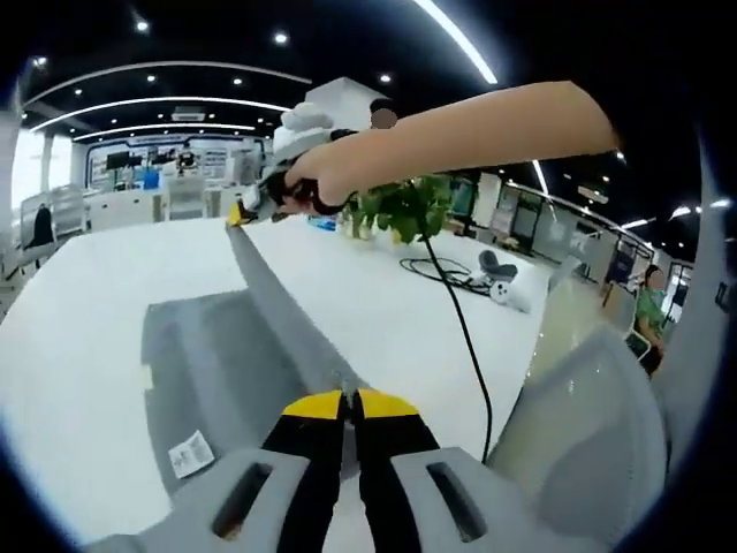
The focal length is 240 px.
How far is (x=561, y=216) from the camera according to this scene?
14.085 feet

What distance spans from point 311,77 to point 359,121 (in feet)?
4.38

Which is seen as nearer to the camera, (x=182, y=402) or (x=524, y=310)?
(x=182, y=402)

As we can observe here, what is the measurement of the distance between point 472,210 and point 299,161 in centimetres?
184.5

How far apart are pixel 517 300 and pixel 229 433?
70.1 centimetres

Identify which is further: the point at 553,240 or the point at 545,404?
the point at 553,240

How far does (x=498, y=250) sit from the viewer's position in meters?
1.52

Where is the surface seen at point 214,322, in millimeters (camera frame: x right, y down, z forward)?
(-219, 64, 317)

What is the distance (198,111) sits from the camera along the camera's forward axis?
3874 mm

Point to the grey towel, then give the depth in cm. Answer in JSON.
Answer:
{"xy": [218, 357], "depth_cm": 25.5}

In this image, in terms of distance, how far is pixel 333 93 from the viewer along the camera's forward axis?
3.00 metres

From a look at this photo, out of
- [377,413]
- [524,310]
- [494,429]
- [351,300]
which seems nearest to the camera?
[377,413]

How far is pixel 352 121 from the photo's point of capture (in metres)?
3.10

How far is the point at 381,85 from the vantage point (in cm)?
316.6

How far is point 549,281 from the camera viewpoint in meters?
1.03

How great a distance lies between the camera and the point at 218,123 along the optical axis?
4.39 meters

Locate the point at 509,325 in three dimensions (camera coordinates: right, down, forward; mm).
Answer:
(349, 108, 487)

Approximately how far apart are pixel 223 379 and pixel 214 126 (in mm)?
6694
